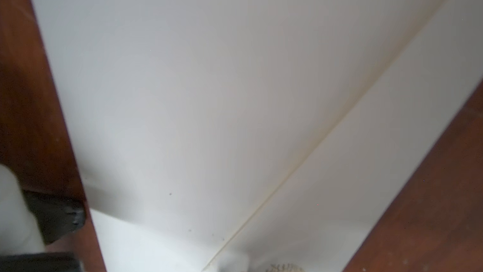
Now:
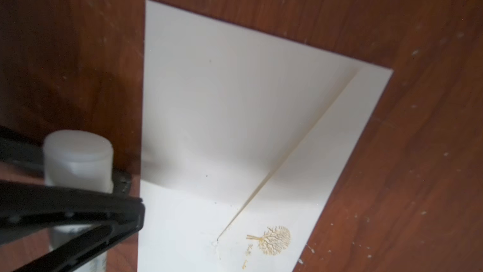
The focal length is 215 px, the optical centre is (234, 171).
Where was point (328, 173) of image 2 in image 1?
[361, 201]
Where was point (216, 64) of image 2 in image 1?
[151, 21]
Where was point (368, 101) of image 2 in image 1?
[455, 76]
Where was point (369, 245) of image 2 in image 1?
out of view
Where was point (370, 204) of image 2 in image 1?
[432, 247]
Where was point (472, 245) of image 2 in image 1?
out of view
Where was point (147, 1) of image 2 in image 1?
out of view
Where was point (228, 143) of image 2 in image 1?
[193, 155]
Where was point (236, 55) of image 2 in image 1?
out of view
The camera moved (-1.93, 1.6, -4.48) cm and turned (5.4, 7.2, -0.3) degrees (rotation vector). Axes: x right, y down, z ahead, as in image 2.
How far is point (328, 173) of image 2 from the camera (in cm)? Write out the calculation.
Match in image 1: (361, 201)
Lens distortion: small
Corrected for the turn = (361, 201) rotated by (-5.4, -7.2, 0.3) degrees = (328, 220)
Shift in y = 220 − 173 = 47 px
Pixels from centre = 220 − 171 = 49 px
Depth = (focal length × move down − pixels from centre × move ahead) / shift = (215 × 1.6 − 49 × (-4.48)) / 47 = (344 − (-219.52)) / 47 = 563.52 / 47 = 12.0 cm
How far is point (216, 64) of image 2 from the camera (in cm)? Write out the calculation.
Match in image 1: (151, 21)
Lens distortion: small, but non-square pixels can throw off triangulation
Estimated depth ≈ 9.9 cm
